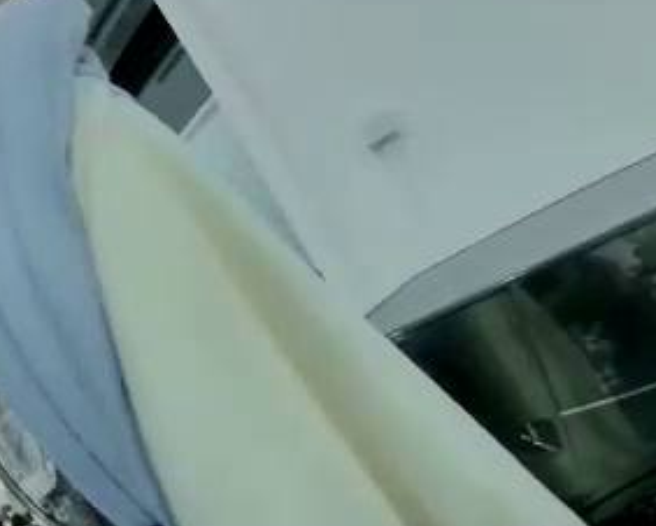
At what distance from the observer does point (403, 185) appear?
0.972 meters

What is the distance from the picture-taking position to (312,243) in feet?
3.645

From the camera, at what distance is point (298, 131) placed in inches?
42.48

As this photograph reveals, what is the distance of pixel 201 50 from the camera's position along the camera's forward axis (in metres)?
1.174

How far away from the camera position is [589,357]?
177 millimetres

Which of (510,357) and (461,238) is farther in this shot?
(461,238)

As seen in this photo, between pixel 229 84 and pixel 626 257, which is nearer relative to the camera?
pixel 626 257

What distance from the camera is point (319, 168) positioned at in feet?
3.508

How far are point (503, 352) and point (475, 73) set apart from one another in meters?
0.874

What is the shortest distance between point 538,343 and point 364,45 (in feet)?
3.292

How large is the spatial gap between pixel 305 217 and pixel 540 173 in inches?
25.97

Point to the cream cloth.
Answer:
[275, 480]

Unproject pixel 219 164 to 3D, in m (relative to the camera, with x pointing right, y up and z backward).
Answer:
(-0.501, 0.475, -1.672)

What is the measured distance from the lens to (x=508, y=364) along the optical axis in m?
0.204

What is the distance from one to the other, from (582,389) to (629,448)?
5.7cm

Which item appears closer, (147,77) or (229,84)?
(229,84)

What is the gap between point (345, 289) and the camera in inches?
42.81

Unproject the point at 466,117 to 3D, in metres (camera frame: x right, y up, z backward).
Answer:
(0.340, 0.379, -0.872)
